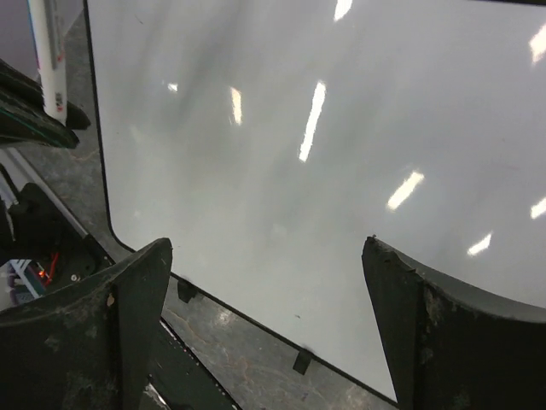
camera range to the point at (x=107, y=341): 8.7 centimeters
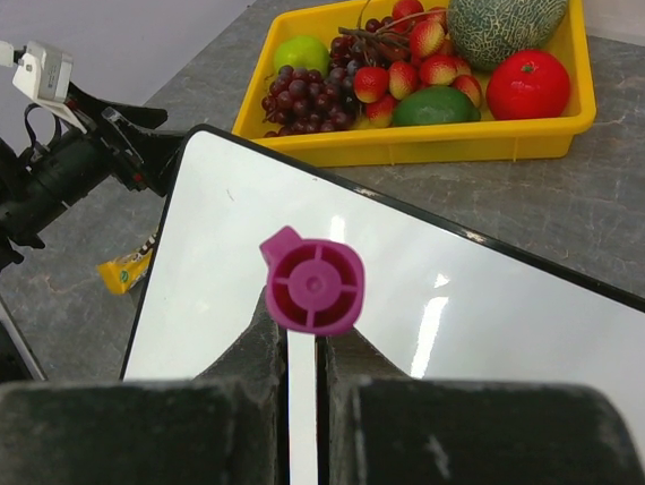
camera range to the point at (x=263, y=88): 56.1 centimeters
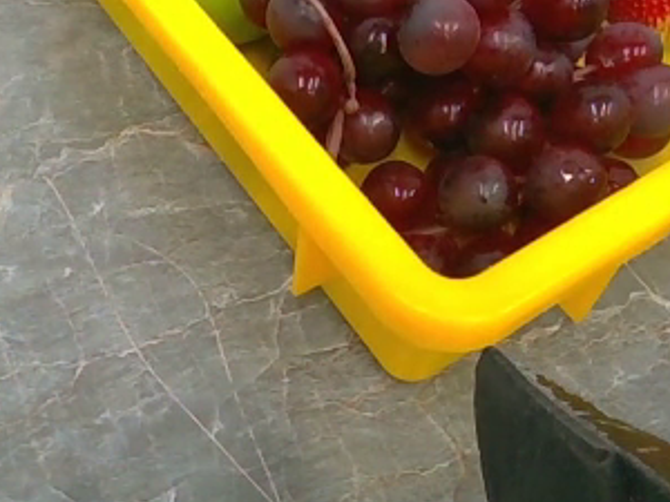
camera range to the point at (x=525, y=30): 23.4 centimeters
